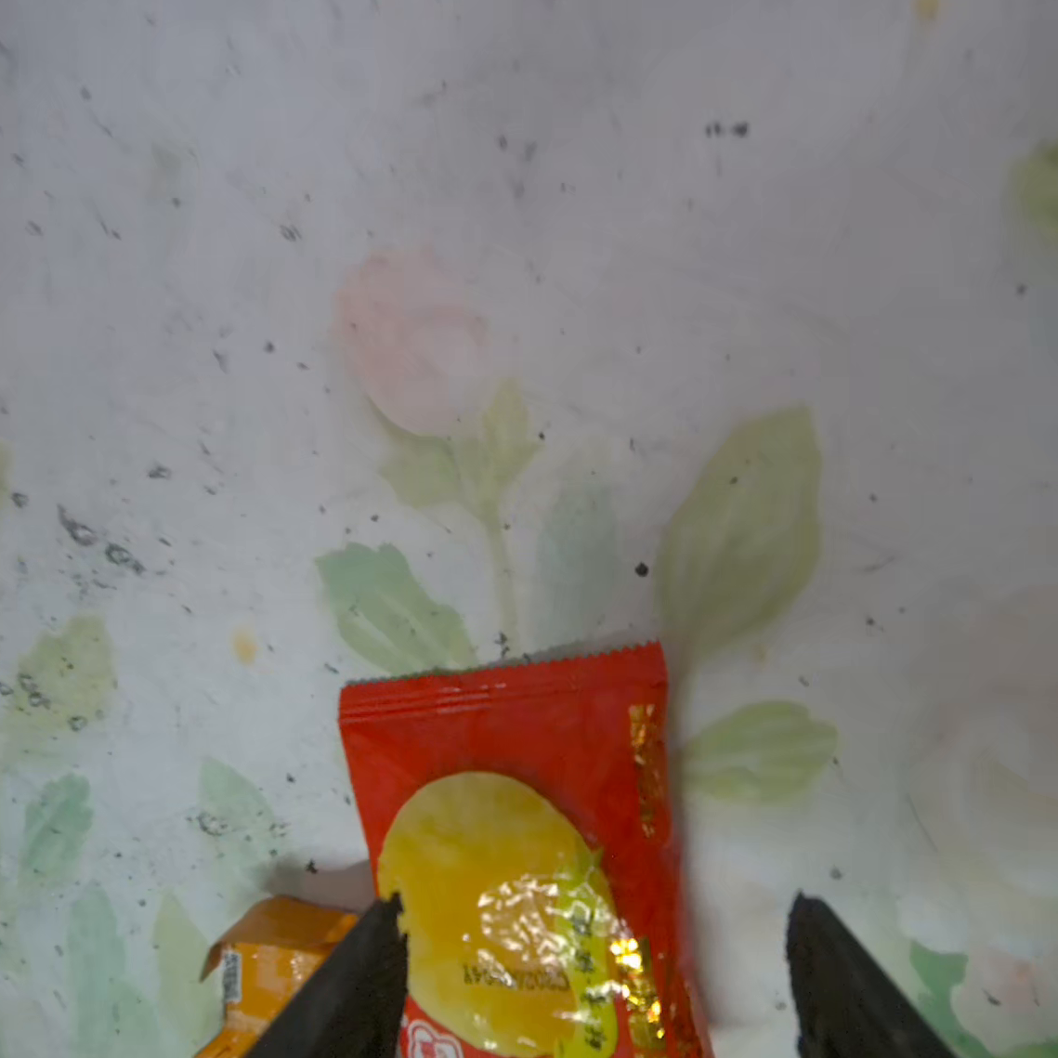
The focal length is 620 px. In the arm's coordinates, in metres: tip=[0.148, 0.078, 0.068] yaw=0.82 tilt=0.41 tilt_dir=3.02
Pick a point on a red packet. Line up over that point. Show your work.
Red packet: at (522, 838)
Where the gripper would land: (633, 811)
Error right in the image ~ -0.023 m
Error up in the image ~ -0.006 m
Image right, in the arm's axes = (cos(yaw), sin(yaw)) = (cos(0.82), sin(0.82)) = (0.682, 0.731)
Image up, in the arm's axes = (-sin(yaw), cos(yaw)) = (-0.731, 0.682)
Move = error right * image right + error up * image up = -0.023 * (0.682, 0.731) + (-0.006) * (-0.731, 0.682) = (-0.011, -0.021) m
Target = tip + move = (0.148, 0.078) + (-0.011, -0.021) = (0.137, 0.057) m
Distance to move = sqrt((-0.011)**2 + (-0.021)**2) = 0.024 m
Lined up already (within 0.02 m)? 0.024 >= 0.02, so no
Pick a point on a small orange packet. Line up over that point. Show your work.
Small orange packet: at (260, 994)
Where the gripper would land: (633, 811)
Error right in the image ~ -0.095 m
Error up in the image ~ -0.056 m
Image right, in the arm's axes = (cos(yaw), sin(yaw)) = (cos(0.82), sin(0.82)) = (0.682, 0.731)
Image up, in the arm's axes = (-sin(yaw), cos(yaw)) = (-0.731, 0.682)
Move = error right * image right + error up * image up = -0.095 * (0.682, 0.731) + (-0.056) * (-0.731, 0.682) = (-0.024, -0.108) m
Target = tip + move = (0.148, 0.078) + (-0.024, -0.108) = (0.124, -0.030) m
Distance to move = sqrt((-0.024)**2 + (-0.108)**2) = 0.111 m
Lined up already (within 0.02 m)? 0.111 >= 0.02, so no
